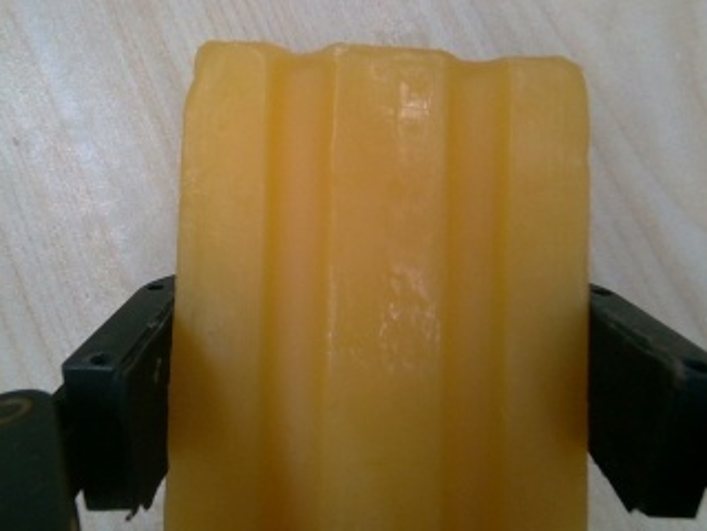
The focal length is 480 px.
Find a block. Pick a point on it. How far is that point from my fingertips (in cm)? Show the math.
Where the fingertips would meet: pixel (359, 293), depth ~ 11.2 cm
Block: pixel (381, 290), depth ~ 6.8 cm
Ahead = object depth - fingertip depth = 6.8 - 11.2 = -4.4 cm
Right of the fingertips ~ 0.0 cm
Down from the fingertips ~ -0.3 cm
Straight-line distance = sqrt(ahead**2 + right**2 + down**2) = sqrt((-4.4)**2 + 0.0**2 + (-0.3)**2) = 4.4 cm
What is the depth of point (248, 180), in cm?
7.1
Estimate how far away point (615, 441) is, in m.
0.070
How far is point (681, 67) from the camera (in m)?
0.117
